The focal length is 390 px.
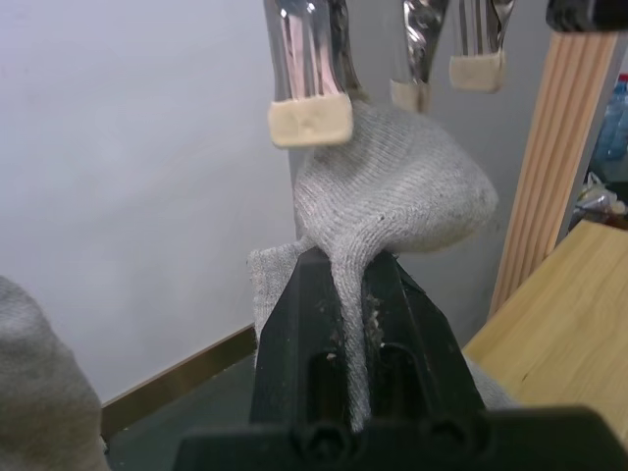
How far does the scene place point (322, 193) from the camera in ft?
0.302

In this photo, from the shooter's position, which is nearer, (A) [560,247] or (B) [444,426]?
(B) [444,426]

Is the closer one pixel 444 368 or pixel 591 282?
pixel 444 368

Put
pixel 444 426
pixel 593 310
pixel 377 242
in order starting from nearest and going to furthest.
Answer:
pixel 444 426
pixel 377 242
pixel 593 310

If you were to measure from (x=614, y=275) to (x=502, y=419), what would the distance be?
392mm

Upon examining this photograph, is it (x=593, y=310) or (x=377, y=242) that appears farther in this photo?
(x=593, y=310)

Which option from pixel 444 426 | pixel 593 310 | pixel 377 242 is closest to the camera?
pixel 444 426

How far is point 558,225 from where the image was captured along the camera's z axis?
0.366 meters

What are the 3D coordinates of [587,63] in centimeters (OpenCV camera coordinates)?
(20.5, -13.0, 29.2)

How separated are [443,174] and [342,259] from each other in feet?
0.101

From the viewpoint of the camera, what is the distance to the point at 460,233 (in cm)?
8.8

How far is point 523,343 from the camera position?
0.287 meters

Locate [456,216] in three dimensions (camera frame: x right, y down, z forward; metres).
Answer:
(0.030, -0.004, 0.085)

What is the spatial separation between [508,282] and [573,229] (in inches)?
3.66

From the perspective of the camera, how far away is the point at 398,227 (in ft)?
0.266

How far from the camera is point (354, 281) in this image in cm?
7.5

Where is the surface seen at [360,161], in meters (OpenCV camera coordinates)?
(0.010, -0.017, 0.092)

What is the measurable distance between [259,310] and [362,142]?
1.88 inches

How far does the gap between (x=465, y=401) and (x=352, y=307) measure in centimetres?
2.4

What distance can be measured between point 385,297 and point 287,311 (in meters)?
0.018

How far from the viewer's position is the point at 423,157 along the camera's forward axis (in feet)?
0.294

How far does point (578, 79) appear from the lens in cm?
30.1

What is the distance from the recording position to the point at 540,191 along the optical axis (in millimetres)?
357
